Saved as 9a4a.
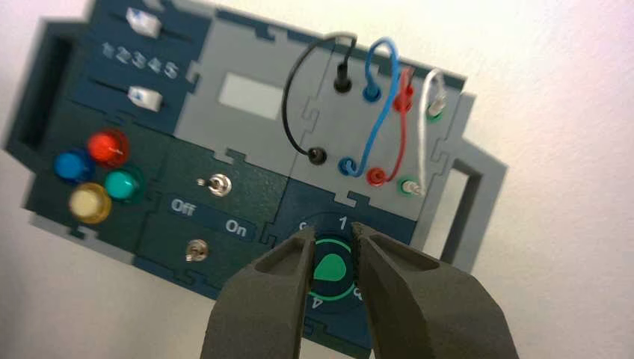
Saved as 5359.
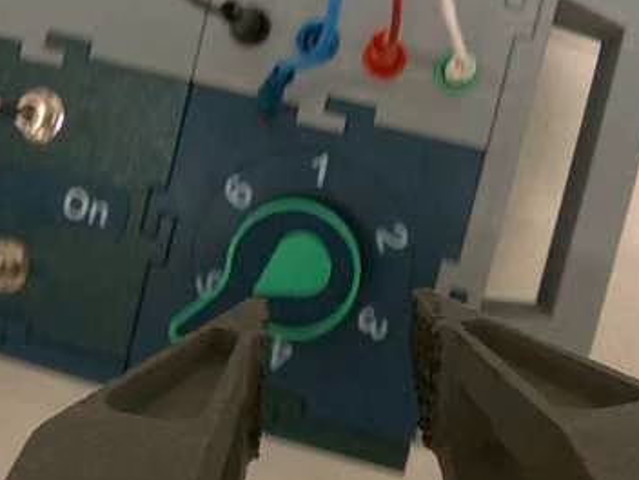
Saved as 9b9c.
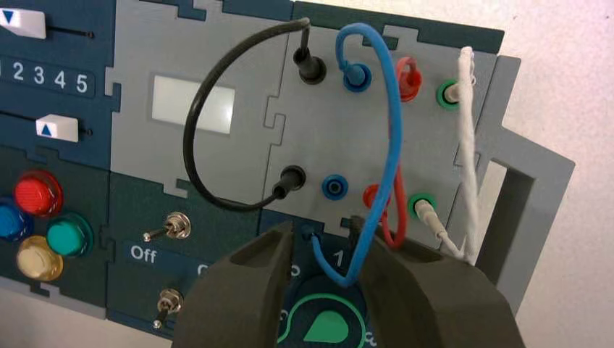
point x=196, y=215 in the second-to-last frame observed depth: 26 cm.
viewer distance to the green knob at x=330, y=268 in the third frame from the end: 21 cm.
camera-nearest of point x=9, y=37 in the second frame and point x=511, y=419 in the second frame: Point x=511, y=419 in the second frame.
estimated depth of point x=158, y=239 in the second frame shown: 26 cm.
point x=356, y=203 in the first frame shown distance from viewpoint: 23 cm.
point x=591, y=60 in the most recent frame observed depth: 20 cm.
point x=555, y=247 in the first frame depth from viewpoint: 30 cm.
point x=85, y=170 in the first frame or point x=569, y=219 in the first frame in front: Point x=85, y=170 in the first frame.
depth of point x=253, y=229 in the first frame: 24 cm.
